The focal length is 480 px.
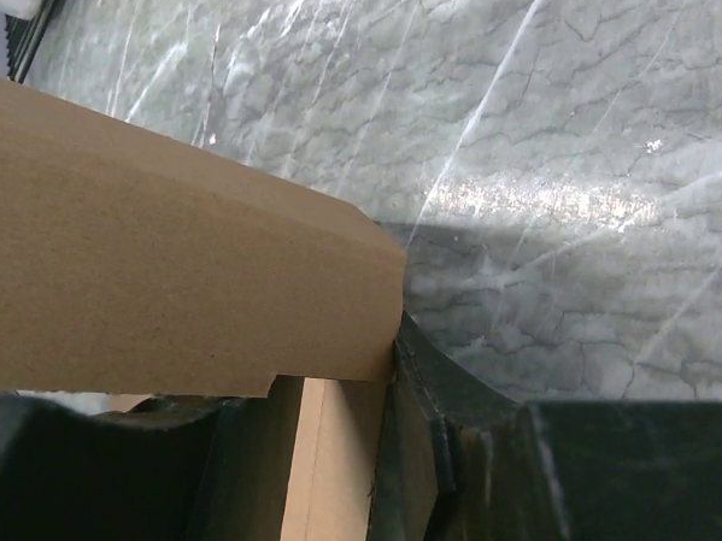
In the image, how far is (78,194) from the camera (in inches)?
2.74

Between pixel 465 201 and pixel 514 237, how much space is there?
0.064 ft

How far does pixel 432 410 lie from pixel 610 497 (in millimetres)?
44

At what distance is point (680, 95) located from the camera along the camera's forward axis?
0.352 ft

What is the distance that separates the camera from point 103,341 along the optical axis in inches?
2.97

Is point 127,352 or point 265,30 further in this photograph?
point 265,30

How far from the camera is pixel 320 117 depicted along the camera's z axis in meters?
0.190

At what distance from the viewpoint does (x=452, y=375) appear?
92mm

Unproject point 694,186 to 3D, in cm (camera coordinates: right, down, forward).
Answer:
(7.5, -1.9, 10.5)

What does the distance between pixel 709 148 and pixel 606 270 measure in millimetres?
34

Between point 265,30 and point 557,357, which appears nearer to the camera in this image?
point 557,357

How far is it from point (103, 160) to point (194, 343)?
0.034m

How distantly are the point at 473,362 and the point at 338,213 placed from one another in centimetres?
5.9

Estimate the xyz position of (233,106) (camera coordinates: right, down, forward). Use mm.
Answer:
(-63, -81, 233)

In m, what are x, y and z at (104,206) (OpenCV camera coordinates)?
(-0.039, -0.010, 0.072)

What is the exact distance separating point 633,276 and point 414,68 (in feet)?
0.315

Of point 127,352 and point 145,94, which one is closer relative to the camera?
point 127,352

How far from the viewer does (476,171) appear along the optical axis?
142mm

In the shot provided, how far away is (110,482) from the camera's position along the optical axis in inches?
1.77

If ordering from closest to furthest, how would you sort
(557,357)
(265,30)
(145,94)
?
(557,357), (265,30), (145,94)

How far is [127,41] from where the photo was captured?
12.90 inches

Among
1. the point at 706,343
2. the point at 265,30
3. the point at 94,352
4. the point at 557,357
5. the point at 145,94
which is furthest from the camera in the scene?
the point at 145,94

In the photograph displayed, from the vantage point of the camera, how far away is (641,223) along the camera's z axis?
0.112m
